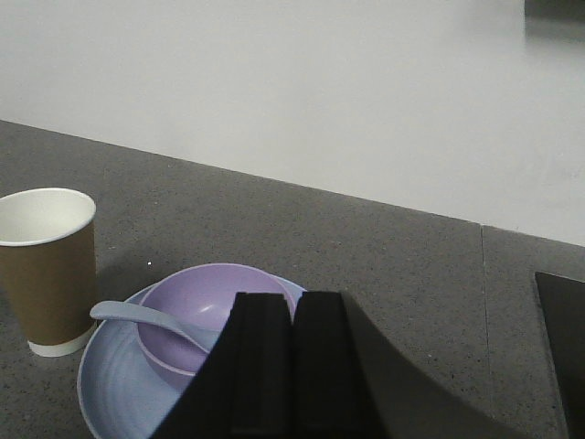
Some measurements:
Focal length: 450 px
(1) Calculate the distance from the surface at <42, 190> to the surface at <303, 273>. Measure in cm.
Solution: About 28.1 centimeters.
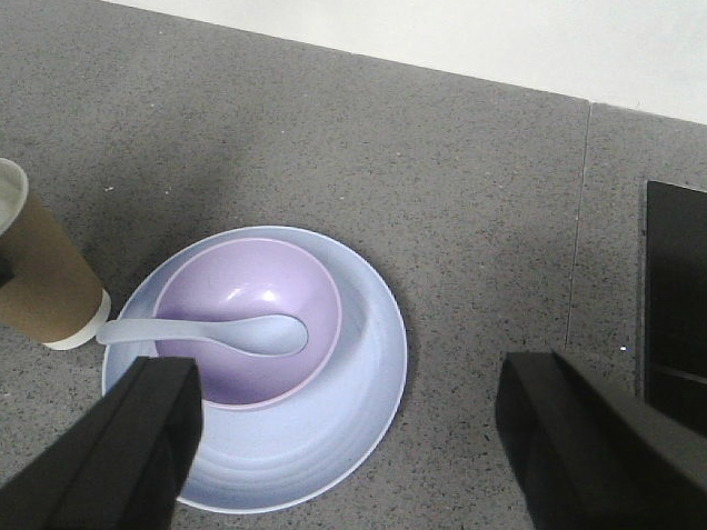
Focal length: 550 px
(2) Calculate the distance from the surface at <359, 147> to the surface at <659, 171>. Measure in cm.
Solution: About 29.5 centimeters.
